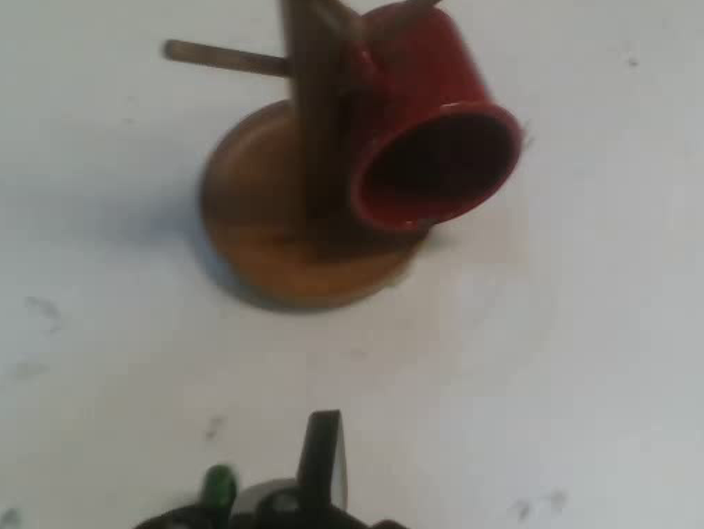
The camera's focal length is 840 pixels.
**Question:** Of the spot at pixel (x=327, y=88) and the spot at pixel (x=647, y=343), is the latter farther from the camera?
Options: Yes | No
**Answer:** Yes

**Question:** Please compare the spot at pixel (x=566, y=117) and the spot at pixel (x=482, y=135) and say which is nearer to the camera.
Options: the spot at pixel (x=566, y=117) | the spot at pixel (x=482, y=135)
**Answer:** the spot at pixel (x=482, y=135)

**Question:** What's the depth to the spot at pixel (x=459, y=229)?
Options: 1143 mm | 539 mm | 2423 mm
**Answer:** 539 mm

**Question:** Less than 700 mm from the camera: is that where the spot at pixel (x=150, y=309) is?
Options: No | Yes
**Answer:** Yes

